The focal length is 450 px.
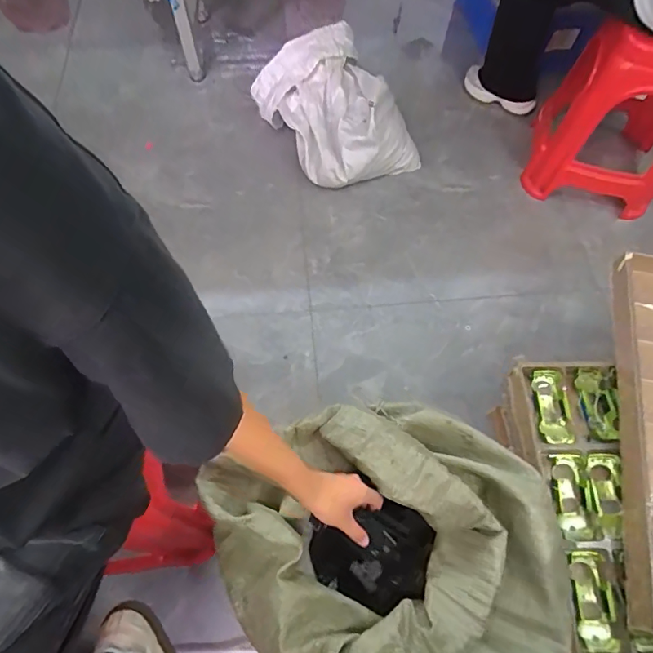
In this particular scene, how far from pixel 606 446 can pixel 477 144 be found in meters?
0.974

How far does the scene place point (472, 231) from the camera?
1388 mm

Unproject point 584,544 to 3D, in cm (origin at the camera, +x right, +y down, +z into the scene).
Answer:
(40.6, 34.3, 71.5)

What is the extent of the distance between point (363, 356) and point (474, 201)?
638mm

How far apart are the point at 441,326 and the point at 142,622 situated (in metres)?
0.892

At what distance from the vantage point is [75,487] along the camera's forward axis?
41.7 centimetres

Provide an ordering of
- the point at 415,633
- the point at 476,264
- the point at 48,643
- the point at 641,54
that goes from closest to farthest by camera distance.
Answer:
1. the point at 48,643
2. the point at 415,633
3. the point at 641,54
4. the point at 476,264

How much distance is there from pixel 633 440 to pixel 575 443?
9.5cm

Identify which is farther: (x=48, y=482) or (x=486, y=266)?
(x=486, y=266)

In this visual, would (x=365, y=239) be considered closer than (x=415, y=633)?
No

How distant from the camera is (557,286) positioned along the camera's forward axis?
4.143 ft

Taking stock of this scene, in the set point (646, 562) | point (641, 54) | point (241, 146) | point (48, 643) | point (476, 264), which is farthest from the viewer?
point (241, 146)

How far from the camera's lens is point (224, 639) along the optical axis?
0.909 m

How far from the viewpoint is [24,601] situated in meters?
0.383

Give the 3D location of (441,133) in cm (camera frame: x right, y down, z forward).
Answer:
(37.0, -62.3, 146.7)

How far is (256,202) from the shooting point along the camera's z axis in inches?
55.21

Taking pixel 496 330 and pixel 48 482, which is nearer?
pixel 48 482

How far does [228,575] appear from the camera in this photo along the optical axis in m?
0.606

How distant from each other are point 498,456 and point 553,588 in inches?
6.56

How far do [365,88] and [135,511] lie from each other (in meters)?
1.199

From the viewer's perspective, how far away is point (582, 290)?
123.2cm

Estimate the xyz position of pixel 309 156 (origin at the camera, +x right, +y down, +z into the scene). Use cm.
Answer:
(-4.8, -49.1, 131.1)

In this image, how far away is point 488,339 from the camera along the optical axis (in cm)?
119.3
